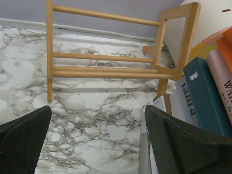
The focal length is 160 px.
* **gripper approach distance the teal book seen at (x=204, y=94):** 76 millimeters.
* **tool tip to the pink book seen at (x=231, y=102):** 199 millimeters.
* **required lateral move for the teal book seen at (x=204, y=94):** Right.
